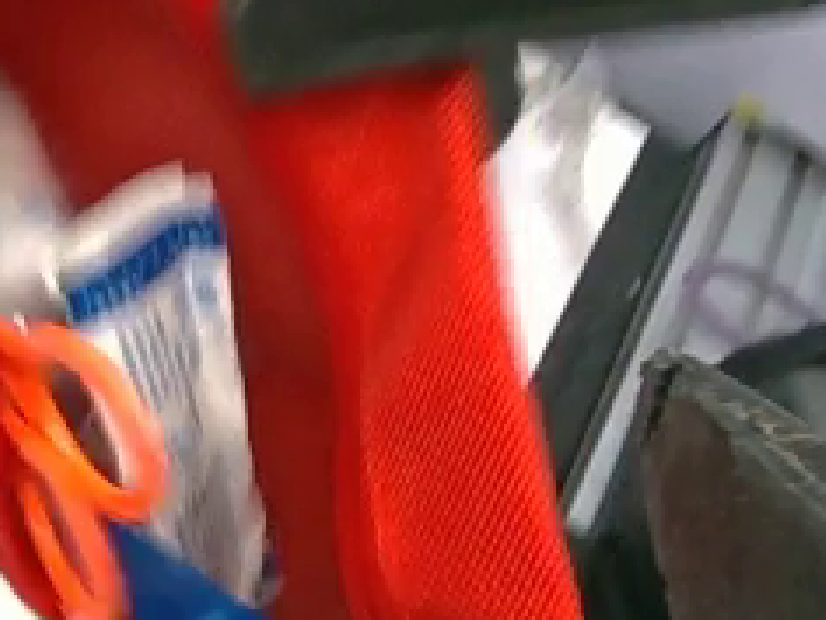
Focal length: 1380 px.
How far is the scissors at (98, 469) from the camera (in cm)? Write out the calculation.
Physical size ≈ 1.9 cm
Edges: (24, 487), (167, 453)
Size in the image = √((167 − 24)² + (487 − 453)²) = 147 px
Distance = focal length × physical size / size in the image = 1380 × 1.9 / 147 = 17.8 cm
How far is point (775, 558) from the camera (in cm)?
10.4
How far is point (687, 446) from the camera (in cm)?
12.9
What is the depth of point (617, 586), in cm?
49.0
